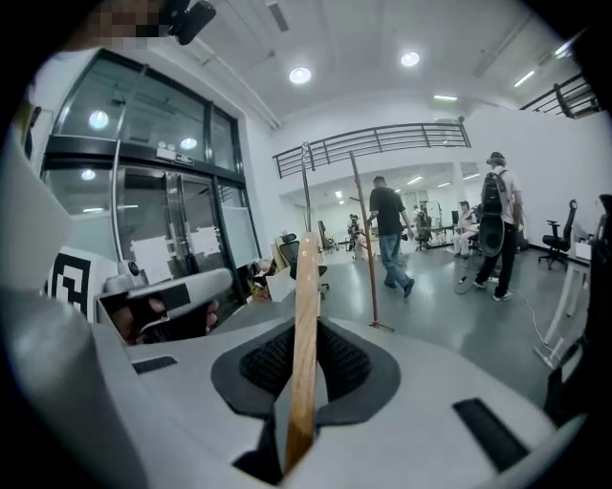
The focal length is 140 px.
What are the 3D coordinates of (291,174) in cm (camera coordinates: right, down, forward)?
(-57.7, -230.2, 435.5)

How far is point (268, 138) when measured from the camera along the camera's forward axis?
416.4cm

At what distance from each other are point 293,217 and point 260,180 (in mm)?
2152

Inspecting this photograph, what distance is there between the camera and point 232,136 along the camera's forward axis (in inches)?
123.69

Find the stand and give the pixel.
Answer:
(371, 285)

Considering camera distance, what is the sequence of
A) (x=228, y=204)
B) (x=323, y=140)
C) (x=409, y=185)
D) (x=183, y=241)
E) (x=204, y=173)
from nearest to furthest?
(x=183, y=241), (x=204, y=173), (x=228, y=204), (x=323, y=140), (x=409, y=185)

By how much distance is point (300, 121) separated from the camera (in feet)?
13.26

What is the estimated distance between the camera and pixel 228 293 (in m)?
2.49

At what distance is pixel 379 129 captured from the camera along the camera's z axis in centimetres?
340.8

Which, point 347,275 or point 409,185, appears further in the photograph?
point 409,185

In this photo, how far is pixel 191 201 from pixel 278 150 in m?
3.63

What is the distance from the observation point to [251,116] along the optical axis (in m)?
3.30

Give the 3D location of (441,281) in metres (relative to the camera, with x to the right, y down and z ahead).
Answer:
(2.361, 0.638, 2.009)

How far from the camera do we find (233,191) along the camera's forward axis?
10.192ft

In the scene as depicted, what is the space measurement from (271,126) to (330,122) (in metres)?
2.05

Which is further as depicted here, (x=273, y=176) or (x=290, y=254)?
(x=273, y=176)

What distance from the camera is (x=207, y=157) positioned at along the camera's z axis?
2.33m

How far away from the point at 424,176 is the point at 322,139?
12.489ft
